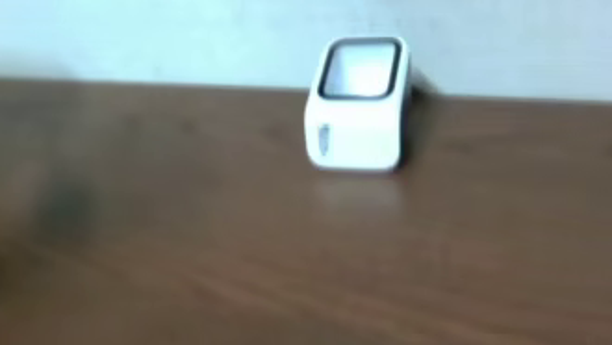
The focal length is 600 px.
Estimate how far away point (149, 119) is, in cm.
72.3
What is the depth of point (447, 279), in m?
0.429
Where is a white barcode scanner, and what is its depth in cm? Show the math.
Pixel: (357, 101)
Opposite edges: (306, 103), (405, 103)
Apparent size = 405 - 306 = 99 px
True size ≈ 8.7 cm
Distance from the camera = focal length * true size / apparent size = 600 * 8.7 / 99 = 52.7 cm
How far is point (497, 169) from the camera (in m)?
0.527
